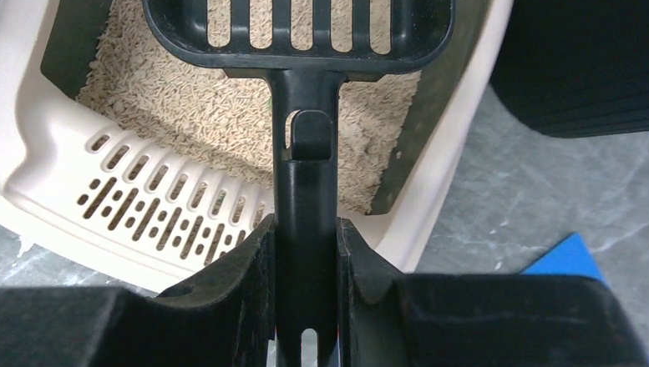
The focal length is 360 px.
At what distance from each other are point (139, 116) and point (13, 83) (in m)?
0.08

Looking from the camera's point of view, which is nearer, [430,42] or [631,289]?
[430,42]

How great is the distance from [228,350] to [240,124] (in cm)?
22.0

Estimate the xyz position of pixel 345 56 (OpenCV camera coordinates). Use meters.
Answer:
(0.007, -0.042, 0.119)

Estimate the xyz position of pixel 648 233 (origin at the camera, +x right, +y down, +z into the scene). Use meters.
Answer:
(0.342, 0.052, 0.378)

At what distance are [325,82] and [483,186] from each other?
264 mm

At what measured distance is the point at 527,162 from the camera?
1.136 feet

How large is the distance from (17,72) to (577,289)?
23.5 centimetres

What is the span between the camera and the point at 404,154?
0.28 m

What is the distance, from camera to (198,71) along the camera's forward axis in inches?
10.24

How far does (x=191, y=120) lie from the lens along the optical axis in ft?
0.85

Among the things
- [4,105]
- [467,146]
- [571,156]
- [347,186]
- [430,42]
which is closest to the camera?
[430,42]

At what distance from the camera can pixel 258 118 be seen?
0.27m

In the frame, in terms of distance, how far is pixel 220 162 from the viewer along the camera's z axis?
0.27 metres

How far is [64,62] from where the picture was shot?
0.722 ft

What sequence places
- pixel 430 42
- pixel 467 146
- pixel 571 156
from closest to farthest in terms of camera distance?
pixel 430 42
pixel 467 146
pixel 571 156

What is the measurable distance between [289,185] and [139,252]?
0.396 feet

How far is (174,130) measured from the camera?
0.26 metres

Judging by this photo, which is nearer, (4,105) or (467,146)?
(4,105)

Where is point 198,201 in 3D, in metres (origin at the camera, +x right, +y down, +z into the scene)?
(-0.074, 0.010, 0.211)

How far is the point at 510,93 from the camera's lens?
32.5 cm

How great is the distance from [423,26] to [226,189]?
141mm
